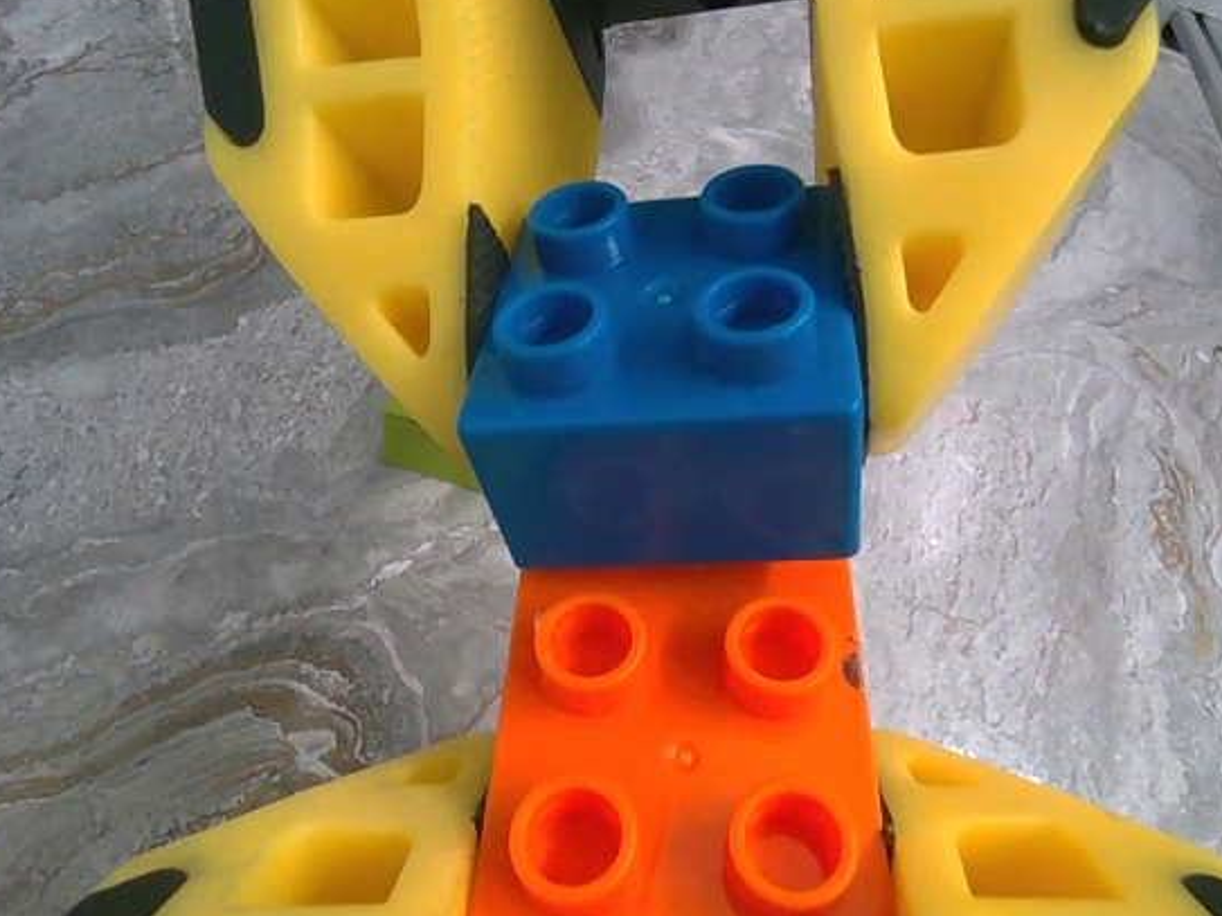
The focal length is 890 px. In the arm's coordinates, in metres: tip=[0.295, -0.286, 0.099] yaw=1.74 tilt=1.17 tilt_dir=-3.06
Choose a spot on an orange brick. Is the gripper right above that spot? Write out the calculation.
Orange brick: at (683, 840)
Where the gripper would land: (678, 786)
Gap right in the image ≈ -0.004 m
Gap up in the image ≈ -0.013 m
Image right, in the arm's axes = (cos(yaw), sin(yaw)) = (cos(1.74), sin(1.74)) = (-0.168, 0.986)
Image up, in the arm's axes = (-sin(yaw), cos(yaw)) = (-0.986, -0.168)
Move = gap right × image right + gap up × image up = -0.004 × (-0.168, 0.986) + (-0.013) × (-0.986, -0.168) = (0.013, -0.002) m
New position = tip + move = (0.295, -0.286) + (0.013, -0.002) = (0.308, -0.288) m
Length of the move = √(0.013² + (-0.002)²) = 0.013 m
Lined up (within 0.02 m)? 0.013 < 0.02, so yes
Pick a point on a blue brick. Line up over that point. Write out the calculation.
Blue brick: at (662, 412)
Where the gripper would land: (678, 786)
Gap right in the image ≈ -0.010 m
Gap up in the image ≈ 0.011 m
Image right, in the arm's axes = (cos(yaw), sin(yaw)) = (cos(1.74), sin(1.74)) = (-0.168, 0.986)
Image up, in the arm's axes = (-sin(yaw), cos(yaw)) = (-0.986, -0.168)
Move = gap right × image right + gap up × image up = -0.010 × (-0.168, 0.986) + 0.011 × (-0.986, -0.168) = (-0.009, -0.012) m
New position = tip + move = (0.295, -0.286) + (-0.009, -0.012) = (0.286, -0.298) m
Length of the move = √((-0.009)² + (-0.012)²) = 0.015 m
Already lined up (within 0.02 m)? 0.015 < 0.02, so yes
